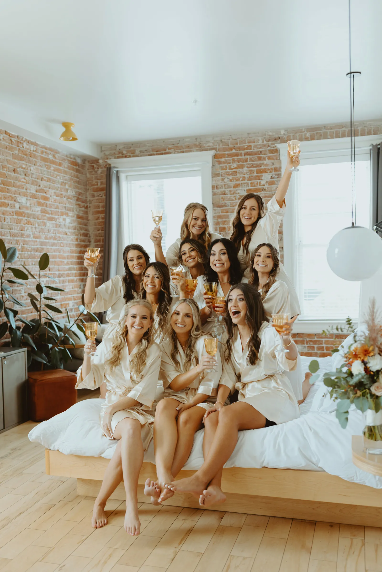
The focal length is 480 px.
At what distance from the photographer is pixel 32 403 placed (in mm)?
4289

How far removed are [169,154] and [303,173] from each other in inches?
65.4

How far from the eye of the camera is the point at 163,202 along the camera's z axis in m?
6.25

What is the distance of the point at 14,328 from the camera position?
4336 millimetres

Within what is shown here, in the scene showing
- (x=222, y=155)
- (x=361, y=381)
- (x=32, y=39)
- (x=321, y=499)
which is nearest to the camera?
(x=361, y=381)

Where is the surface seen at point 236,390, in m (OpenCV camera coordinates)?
(0.27, 0.62, 2.86)

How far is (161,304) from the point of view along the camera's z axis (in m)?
3.22

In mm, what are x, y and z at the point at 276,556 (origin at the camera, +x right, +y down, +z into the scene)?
(378, 1194, 2117)

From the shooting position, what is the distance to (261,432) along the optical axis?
246 cm

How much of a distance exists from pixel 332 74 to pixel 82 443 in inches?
137

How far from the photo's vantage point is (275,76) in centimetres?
405

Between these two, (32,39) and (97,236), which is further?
(97,236)

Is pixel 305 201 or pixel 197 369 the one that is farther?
pixel 305 201

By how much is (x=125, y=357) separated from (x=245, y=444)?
0.83 metres

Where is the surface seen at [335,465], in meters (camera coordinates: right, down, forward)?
(0.66, 0.83, 2.21)

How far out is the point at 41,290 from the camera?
15.3 feet

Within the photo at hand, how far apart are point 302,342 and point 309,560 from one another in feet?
12.4

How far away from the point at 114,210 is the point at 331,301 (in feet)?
9.64

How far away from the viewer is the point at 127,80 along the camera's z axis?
13.3 ft

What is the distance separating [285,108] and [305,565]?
417 cm

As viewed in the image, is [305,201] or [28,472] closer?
[28,472]

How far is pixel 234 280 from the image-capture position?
3217 mm

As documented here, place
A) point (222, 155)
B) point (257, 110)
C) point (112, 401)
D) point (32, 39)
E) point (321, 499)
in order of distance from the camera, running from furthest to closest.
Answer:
point (222, 155), point (257, 110), point (32, 39), point (112, 401), point (321, 499)
